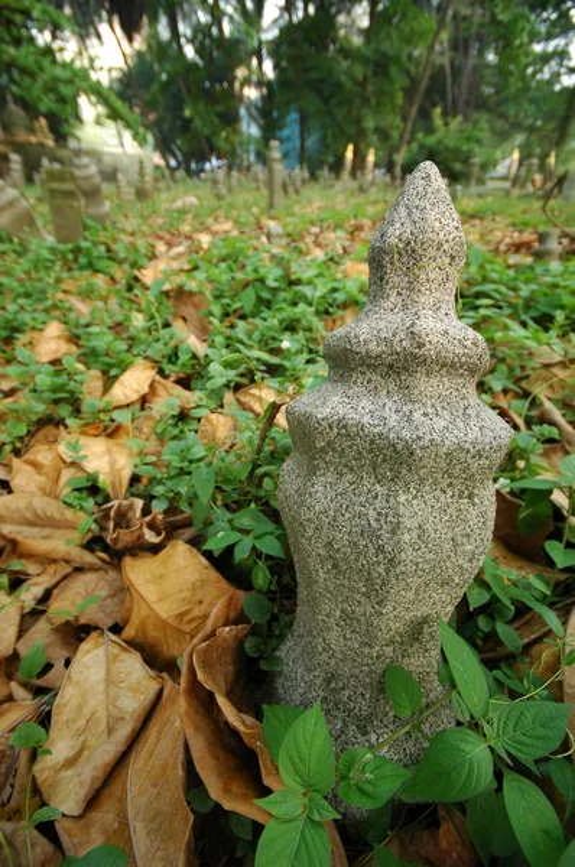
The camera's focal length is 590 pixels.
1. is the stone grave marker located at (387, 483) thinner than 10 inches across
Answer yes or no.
yes
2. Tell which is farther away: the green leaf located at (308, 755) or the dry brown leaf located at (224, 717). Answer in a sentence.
Looking at the green leaf located at (308, 755) and the dry brown leaf located at (224, 717), the one further back is the dry brown leaf.
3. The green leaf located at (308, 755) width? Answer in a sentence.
The physical width of the green leaf located at (308, 755) comes out to 1.1 inches.
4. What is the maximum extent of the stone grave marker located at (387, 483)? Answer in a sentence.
The maximum extent of the stone grave marker located at (387, 483) is roughly 14.0 inches.
